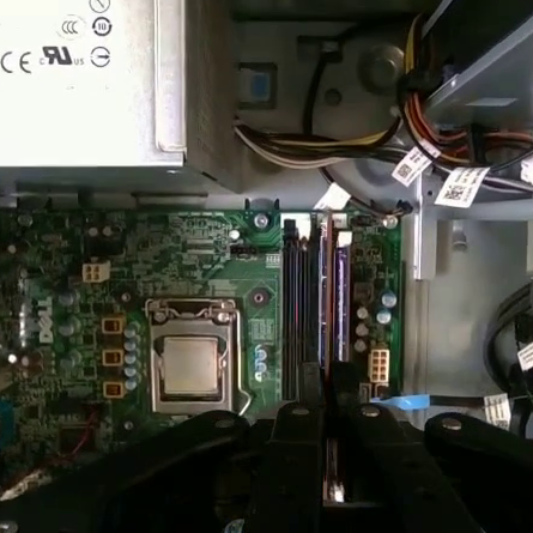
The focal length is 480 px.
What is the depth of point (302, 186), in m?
0.273
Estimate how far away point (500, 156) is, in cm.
25.9
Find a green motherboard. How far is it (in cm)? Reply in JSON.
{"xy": [133, 322], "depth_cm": 26.5}
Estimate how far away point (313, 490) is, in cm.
8.1
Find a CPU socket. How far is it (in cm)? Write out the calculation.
Location: (194, 332)
Endpoints: (151, 358), (239, 352)
Size in the image = sqrt((239 - 151)^2 + (358 - 352)^2) = 88 px
Real size: about 5.0 cm
Depth = focal length * real size / size in the image = 480 * 5.0 / 88 = 27.3 cm
